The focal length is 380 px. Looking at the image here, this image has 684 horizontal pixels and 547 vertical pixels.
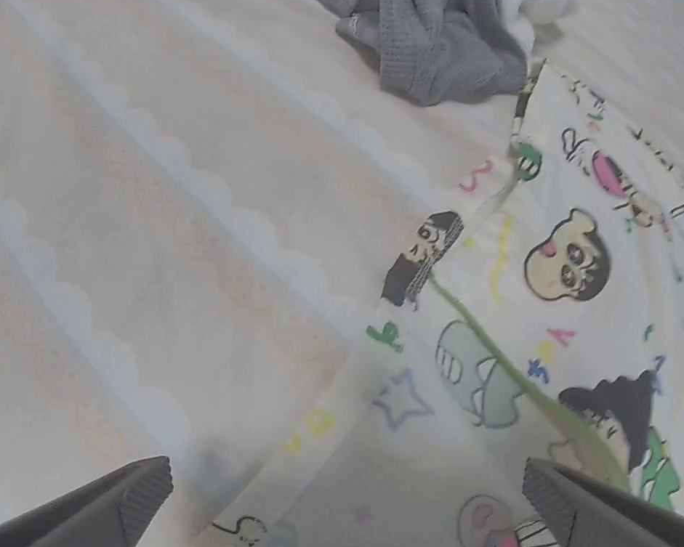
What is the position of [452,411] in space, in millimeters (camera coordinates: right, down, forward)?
(43, 54, 138)

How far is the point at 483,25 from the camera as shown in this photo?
0.669 feet

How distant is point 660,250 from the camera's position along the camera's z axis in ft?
0.57

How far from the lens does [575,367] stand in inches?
5.59

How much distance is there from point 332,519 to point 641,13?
69.4cm

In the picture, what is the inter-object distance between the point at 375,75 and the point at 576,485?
0.22m

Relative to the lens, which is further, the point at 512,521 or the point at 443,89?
the point at 443,89

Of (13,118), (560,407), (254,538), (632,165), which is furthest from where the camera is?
(632,165)

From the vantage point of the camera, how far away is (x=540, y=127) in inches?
7.50

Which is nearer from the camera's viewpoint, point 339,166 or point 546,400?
point 546,400

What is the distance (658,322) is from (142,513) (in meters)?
0.23

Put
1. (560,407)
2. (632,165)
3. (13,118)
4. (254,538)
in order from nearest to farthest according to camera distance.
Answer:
1. (254,538)
2. (560,407)
3. (13,118)
4. (632,165)

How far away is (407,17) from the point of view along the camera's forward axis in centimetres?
17.1

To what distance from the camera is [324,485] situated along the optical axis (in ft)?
0.40

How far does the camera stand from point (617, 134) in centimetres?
21.4

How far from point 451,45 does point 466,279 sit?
0.14 metres

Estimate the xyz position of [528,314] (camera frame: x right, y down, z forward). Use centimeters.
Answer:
(8.2, 1.8, 15.6)

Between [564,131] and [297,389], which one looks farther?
[564,131]

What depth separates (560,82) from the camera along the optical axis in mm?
201

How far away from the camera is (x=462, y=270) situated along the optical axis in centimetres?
16.3

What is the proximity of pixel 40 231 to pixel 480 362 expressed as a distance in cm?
20.1

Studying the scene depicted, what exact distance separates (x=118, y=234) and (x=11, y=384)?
0.249 feet

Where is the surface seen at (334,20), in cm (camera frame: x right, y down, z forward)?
(-0.6, -16.7, 22.2)
